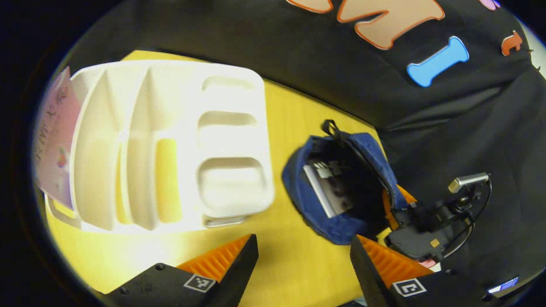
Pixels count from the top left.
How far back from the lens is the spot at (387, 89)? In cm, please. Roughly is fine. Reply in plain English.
I'd estimate 47 cm.
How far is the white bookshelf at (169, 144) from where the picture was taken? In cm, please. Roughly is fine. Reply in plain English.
Looks like 34 cm.
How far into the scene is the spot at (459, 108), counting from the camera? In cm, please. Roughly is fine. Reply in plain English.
Roughly 37 cm from the viewpoint.
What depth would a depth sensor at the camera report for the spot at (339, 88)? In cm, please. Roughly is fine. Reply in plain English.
Close to 53 cm.
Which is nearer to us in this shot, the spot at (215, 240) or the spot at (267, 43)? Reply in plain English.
The spot at (215, 240) is closest.
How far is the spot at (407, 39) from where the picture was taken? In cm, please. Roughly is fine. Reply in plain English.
Close to 32 cm.
